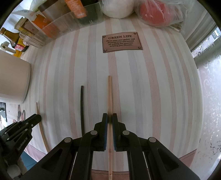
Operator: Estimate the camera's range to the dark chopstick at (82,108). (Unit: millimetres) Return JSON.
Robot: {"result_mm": 138}
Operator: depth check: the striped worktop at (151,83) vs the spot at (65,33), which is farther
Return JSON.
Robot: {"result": "spot at (65,33)"}
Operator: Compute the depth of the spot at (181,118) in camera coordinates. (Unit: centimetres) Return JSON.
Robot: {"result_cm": 11.2}
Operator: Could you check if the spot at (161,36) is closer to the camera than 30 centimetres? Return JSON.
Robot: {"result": true}
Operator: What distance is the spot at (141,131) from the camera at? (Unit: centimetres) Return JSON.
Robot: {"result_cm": 12.2}
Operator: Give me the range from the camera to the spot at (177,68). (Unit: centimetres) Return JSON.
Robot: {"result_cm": 12.1}
